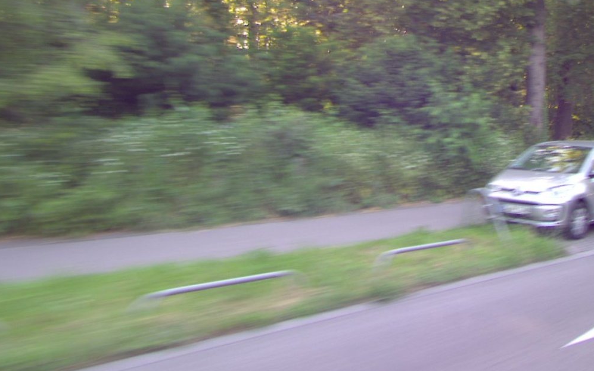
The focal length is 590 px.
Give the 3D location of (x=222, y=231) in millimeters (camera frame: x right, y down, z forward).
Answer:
(-1045, 625, 8894)

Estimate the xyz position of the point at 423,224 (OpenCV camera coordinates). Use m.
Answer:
(1.87, 0.55, 8.59)

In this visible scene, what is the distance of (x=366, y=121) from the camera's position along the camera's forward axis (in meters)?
14.8

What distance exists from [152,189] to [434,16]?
458 inches

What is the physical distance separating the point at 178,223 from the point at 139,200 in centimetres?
63

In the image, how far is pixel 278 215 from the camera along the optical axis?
10.1 meters

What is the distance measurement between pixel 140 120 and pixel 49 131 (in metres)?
1.72

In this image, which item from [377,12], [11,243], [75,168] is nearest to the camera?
[11,243]

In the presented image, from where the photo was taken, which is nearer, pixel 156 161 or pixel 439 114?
pixel 156 161

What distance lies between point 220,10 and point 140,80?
14.4 m

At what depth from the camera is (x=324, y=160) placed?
11216 millimetres

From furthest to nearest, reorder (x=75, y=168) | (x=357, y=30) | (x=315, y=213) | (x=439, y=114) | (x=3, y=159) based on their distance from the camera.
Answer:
(x=357, y=30) > (x=439, y=114) > (x=315, y=213) > (x=75, y=168) > (x=3, y=159)

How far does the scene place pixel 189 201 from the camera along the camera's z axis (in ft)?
30.1

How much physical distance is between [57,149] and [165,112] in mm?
2800

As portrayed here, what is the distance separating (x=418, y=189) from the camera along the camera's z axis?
12288mm

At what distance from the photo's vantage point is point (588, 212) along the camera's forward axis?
8756 mm

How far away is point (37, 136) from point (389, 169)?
6.35 meters

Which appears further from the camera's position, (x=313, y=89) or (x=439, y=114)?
(x=313, y=89)

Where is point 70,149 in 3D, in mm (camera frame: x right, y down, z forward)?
(-3362, -546, 9462)

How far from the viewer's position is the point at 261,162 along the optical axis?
10589mm

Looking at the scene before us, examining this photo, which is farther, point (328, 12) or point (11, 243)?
point (328, 12)

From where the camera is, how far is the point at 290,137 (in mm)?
11753

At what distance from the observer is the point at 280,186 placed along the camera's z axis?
36.4 feet
